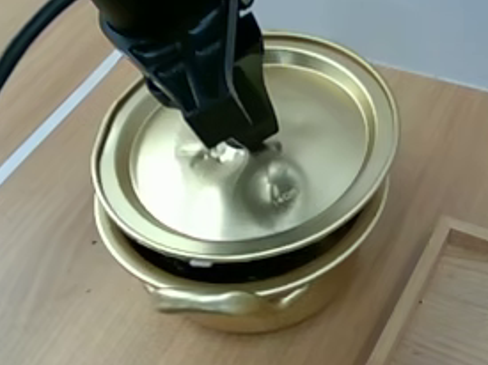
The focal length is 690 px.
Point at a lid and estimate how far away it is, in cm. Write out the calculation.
Location: (219, 206)
Edge pixels: (103, 208), (393, 99)
Size in pixels = √((393 − 103)² + (208 − 99)²) = 310 px
Actual size ≈ 16.6 cm
Distance from the camera = focal length × actual size / size in pixels = 690 × 16.6 / 310 = 36.9 cm
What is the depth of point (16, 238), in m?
0.469
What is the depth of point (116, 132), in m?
0.380
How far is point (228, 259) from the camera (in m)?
0.327
